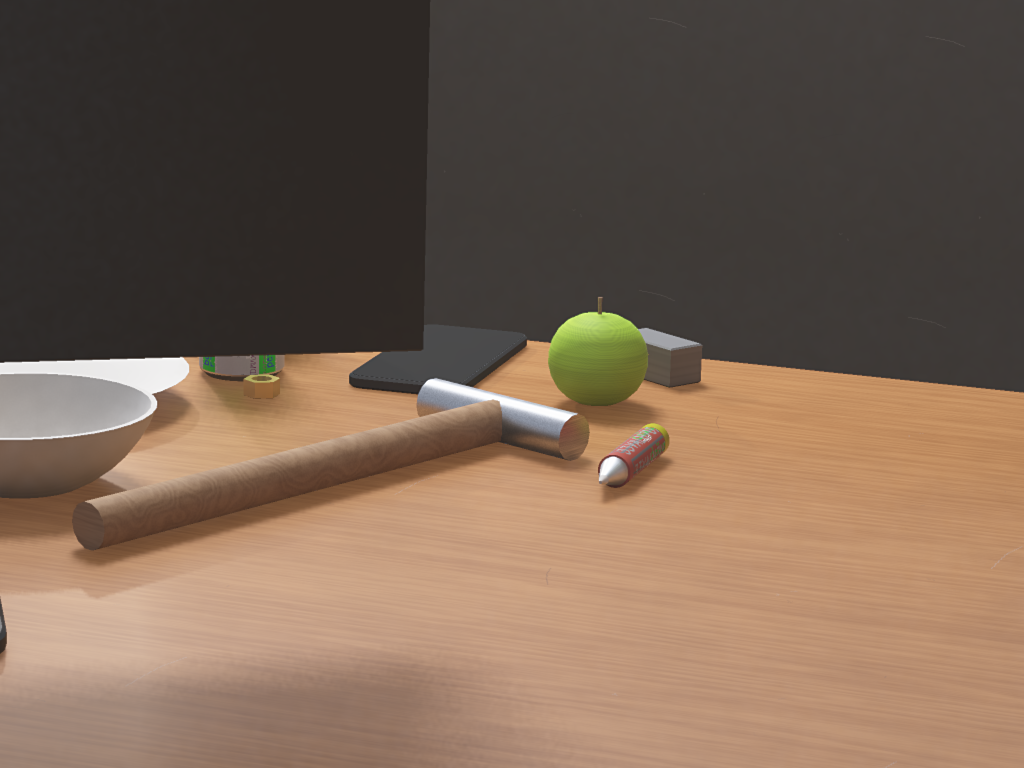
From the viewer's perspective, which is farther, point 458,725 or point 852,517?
point 852,517

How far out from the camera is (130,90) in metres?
1.284

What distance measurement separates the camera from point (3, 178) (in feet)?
4.203

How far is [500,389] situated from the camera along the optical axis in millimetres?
1757

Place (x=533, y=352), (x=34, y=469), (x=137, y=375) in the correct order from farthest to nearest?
(x=533, y=352) → (x=137, y=375) → (x=34, y=469)

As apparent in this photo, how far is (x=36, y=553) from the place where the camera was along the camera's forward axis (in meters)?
1.412

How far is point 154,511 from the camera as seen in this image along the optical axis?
56.29 inches

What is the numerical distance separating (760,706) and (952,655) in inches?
4.67

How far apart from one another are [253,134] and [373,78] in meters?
0.061

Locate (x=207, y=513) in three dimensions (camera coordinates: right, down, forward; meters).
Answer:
(-0.156, 0.066, 1.458)

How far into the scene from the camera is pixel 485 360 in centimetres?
179.4

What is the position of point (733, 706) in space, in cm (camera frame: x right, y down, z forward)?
(9.6, 13.9, 123.0)

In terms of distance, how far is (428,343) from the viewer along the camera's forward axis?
183.4 centimetres

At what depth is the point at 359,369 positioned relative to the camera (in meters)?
1.762

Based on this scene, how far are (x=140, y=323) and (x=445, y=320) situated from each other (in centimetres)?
91.5

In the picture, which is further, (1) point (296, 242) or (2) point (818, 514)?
(2) point (818, 514)

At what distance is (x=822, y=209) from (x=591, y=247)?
18.3cm
